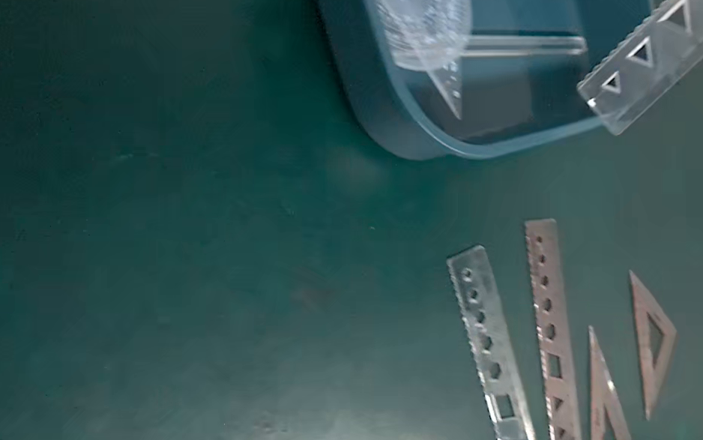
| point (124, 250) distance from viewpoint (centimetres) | 23.8 |
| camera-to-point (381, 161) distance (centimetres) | 29.4 |
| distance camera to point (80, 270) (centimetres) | 23.1 |
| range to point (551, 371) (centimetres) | 33.1 |
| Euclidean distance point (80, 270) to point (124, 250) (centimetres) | 1.6 |
